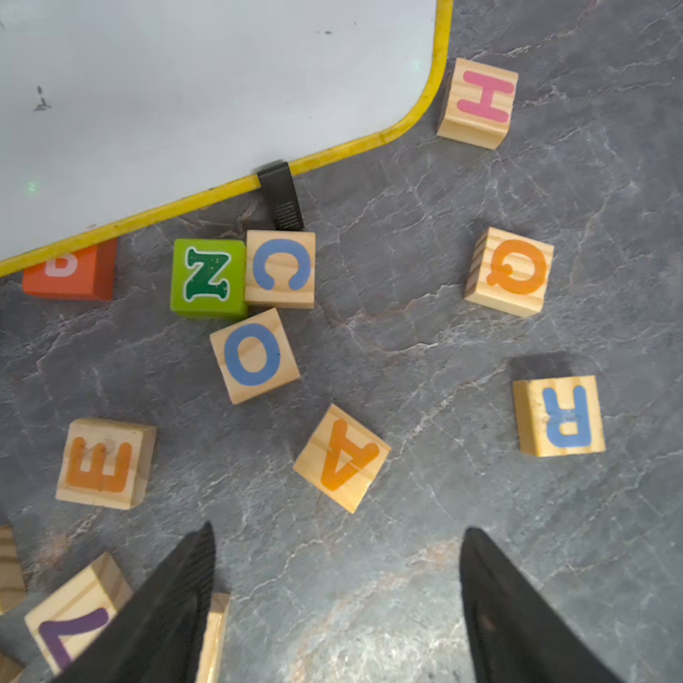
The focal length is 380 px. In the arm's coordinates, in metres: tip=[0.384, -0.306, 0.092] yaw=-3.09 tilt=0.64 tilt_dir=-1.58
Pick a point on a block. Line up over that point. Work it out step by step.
Block: at (340, 459)
Spot straight below the gripper: (318, 491)
Gap right in the picture ≈ 0.009 m
Gap up in the picture ≈ 0.015 m
Picture right, in the arm's axes = (cos(yaw), sin(yaw)) = (cos(-3.09), sin(-3.09)) = (-0.999, -0.052)
Picture up, in the arm's axes = (-sin(yaw), cos(yaw)) = (0.052, -0.999)
Move = gap right × picture right + gap up × picture up = 0.009 × (-0.999, -0.052) + 0.015 × (0.052, -0.999) = (-0.008, -0.015) m
Goal = tip + move = (0.384, -0.306) + (-0.008, -0.015) = (0.376, -0.321) m
Length of the move = √((-0.008)² + (-0.015)²) = 0.017 m
Lined up before the move (within 0.02 m)? 0.017 < 0.02, so yes
